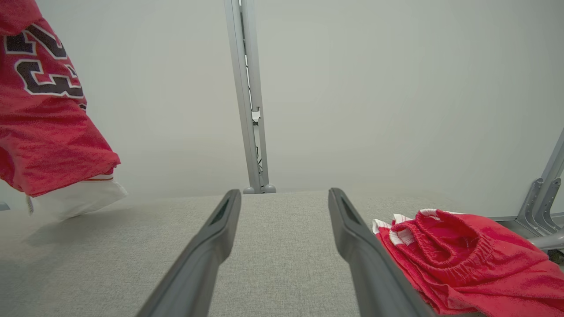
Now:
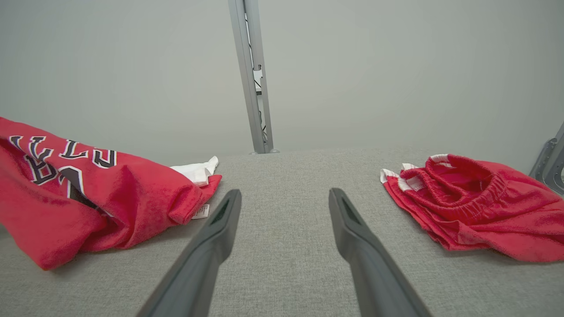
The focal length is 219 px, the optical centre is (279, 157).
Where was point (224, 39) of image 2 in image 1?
[225, 80]
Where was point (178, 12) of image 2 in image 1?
[182, 54]
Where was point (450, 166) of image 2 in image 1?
[439, 220]
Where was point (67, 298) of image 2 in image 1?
out of view
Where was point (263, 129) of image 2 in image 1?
[259, 162]
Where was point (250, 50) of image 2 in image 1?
[249, 92]
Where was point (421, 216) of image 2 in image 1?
[412, 274]
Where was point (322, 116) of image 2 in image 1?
[316, 153]
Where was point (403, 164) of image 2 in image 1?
[394, 215]
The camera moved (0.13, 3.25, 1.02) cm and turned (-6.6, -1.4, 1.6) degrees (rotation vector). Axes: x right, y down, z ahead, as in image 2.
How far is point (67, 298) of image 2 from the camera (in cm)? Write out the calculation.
Match in image 1: out of view, so can't triangulate
Estimated depth ≈ 18.1 cm
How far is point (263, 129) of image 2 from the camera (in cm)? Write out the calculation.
Match in image 1: (259, 162)
Lens distortion: small
Corrected for the turn = (259, 162) rotated by (6.6, 1.4, -1.6) degrees = (264, 137)
Disparity in y = 137 - 129 = 8 px, too small to triangulate
Estimated depth ≈ 70.8 cm
